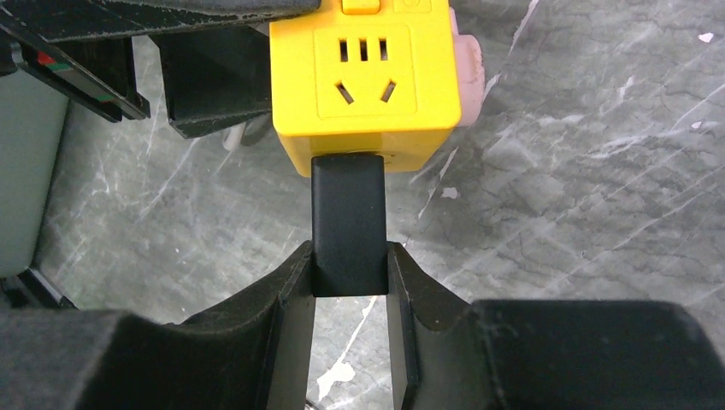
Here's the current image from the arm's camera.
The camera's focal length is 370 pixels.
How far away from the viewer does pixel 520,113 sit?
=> 179 mm
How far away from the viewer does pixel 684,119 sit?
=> 154 mm
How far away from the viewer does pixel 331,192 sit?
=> 135 mm
